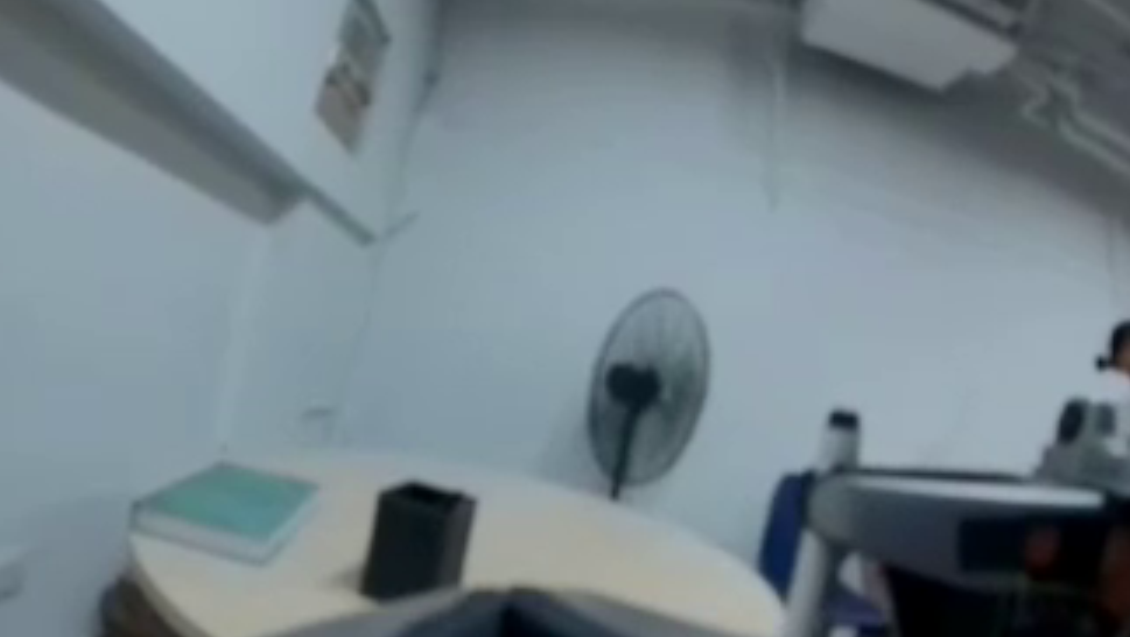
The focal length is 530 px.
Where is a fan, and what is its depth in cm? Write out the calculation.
Position in the image: (652, 376)
Opposite edges: (633, 480), (664, 290)
Size in the image = √((664 - 633)² + (480 - 290)²) = 193 px
True size ≈ 78.7 cm
Distance = focal length · true size / size in the image = 530 · 78.7 / 193 = 216.1 cm
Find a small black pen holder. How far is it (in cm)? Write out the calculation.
Position in the image: (418, 537)
Opposite edges: (374, 537), (463, 555)
Size in the image = √((463 - 374)² + (555 - 537)²) = 91 px
True size ≈ 9.4 cm
Distance = focal length · true size / size in the image = 530 · 9.4 / 91 = 54.7 cm
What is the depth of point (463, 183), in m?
2.331
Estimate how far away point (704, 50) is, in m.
2.351
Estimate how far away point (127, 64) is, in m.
0.880
